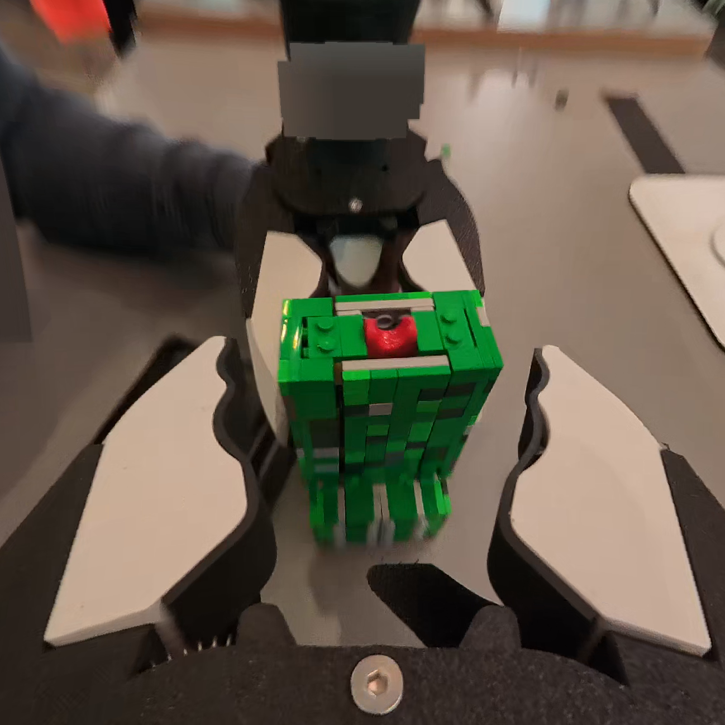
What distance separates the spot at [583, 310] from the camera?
34.1 centimetres.
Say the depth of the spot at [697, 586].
Around 6.1 centimetres.
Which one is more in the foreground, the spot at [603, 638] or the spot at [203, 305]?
Pretty sure it's the spot at [603, 638].
